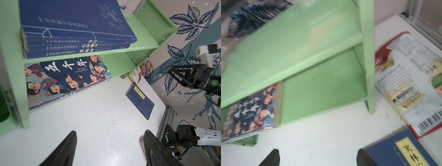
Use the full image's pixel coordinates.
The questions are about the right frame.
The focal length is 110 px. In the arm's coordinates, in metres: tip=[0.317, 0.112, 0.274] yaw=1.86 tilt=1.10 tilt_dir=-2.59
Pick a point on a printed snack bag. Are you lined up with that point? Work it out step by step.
Printed snack bag: pixel (423, 77)
Where the gripper would land, going straight down: (361, 162)
Gap right in the picture ≈ 0.191 m
Gap up in the picture ≈ 0.163 m
Picture right, in the arm's axes = (cos(yaw), sin(yaw)) = (cos(1.86), sin(1.86)) = (-0.285, 0.958)
Picture up, in the arm's axes = (-sin(yaw), cos(yaw)) = (-0.958, -0.285)
Move = gap right · picture right + gap up · picture up = 0.191 · (-0.285, 0.958) + 0.163 · (-0.958, -0.285) = (-0.211, 0.137) m
New position = tip + move = (0.317, 0.112) + (-0.211, 0.137) = (0.106, 0.249) m
Length of the move = √((-0.211)² + 0.137²) = 0.252 m
Lined up (within 0.02 m)? 0.252 ≥ 0.02, so no
